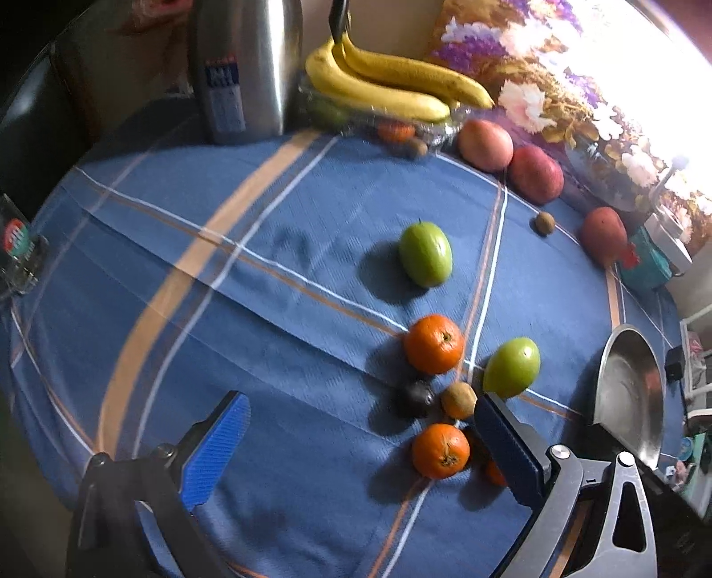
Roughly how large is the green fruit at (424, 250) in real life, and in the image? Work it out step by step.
Actual size ≈ 4.7 cm
Endpoints: (416, 223), (435, 285)
Size in the image = sqrt((435 - 416)^2 + (285 - 223)^2) = 65 px
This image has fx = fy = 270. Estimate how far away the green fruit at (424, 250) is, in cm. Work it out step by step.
Depth = focal length * actual size / size in the image = 270 * 4.7 / 65 = 19.5 cm
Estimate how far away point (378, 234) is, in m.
0.217
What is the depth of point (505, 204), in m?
0.262
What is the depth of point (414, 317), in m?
0.196
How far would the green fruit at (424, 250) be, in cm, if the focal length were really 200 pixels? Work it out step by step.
Depth = focal length * actual size / size in the image = 200 * 4.7 / 65 = 14.5 cm
